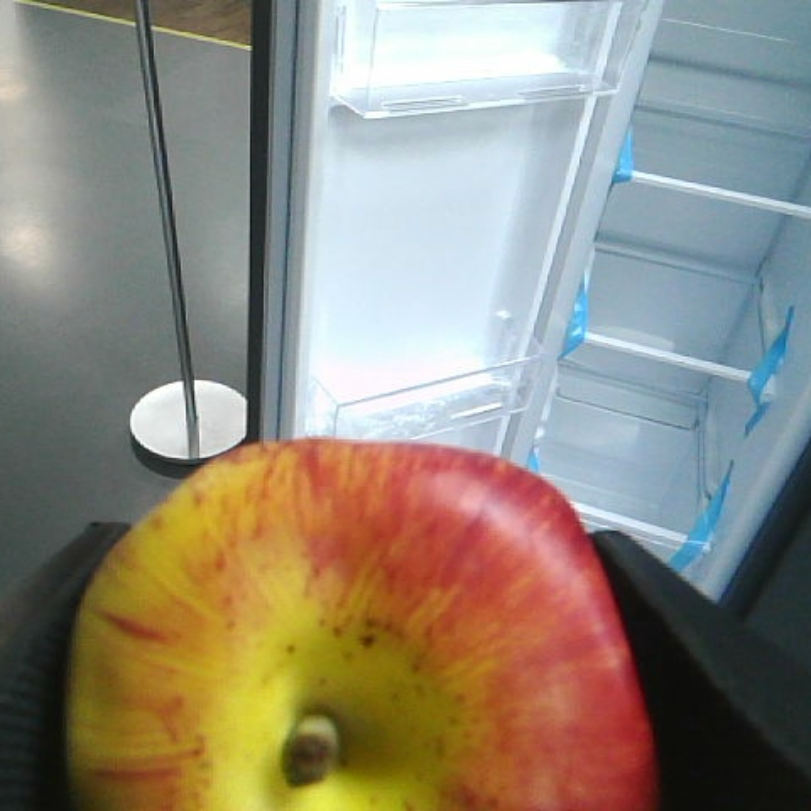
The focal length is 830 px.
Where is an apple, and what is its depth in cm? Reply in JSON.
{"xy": [343, 625], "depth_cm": 8.9}
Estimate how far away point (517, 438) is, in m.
1.060
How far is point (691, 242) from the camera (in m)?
1.449
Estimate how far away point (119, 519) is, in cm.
171.5
